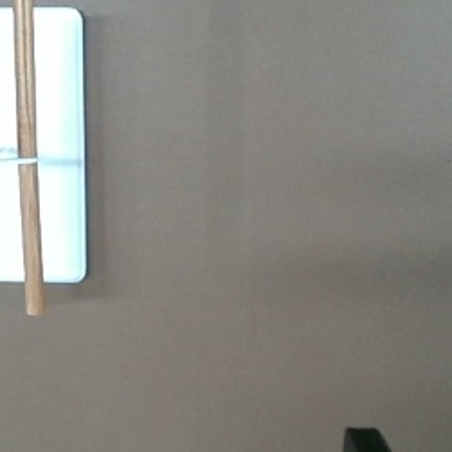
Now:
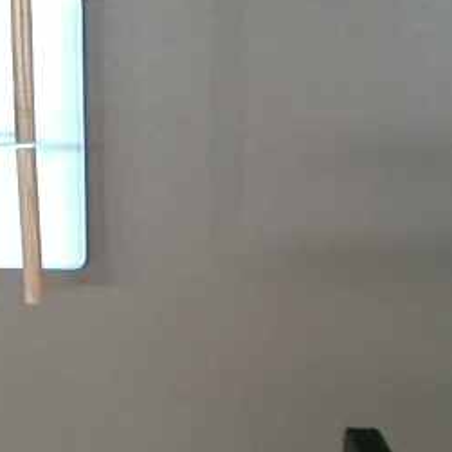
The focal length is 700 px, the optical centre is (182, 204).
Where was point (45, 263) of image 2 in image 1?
[46, 276]
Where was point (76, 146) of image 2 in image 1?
[76, 162]
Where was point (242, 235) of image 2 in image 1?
[239, 248]
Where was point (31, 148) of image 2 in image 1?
[33, 163]
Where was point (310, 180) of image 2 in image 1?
[306, 195]
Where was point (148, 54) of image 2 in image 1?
[147, 72]
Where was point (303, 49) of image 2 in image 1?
[298, 67]
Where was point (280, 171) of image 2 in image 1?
[276, 186]
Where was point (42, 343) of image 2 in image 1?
[43, 354]
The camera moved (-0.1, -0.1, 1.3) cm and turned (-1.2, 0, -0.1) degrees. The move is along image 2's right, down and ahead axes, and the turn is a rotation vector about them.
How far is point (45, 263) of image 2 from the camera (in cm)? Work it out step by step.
In image 1: (46, 276)
Lens distortion: small
Without the rotation = (46, 276) rotated by (1.2, 0, 0.1) degrees = (46, 261)
Shift in y = 261 - 263 = -2 px, too small to triangulate
Depth by eye ≈ 61.8 cm
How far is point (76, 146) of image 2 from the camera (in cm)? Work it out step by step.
In image 1: (76, 162)
Lens distortion: small
Without the rotation = (76, 162) rotated by (1.2, 0, 0.1) degrees = (76, 147)
Shift in y = 147 - 146 = 1 px, too small to triangulate
Depth by eye ≈ 59.9 cm
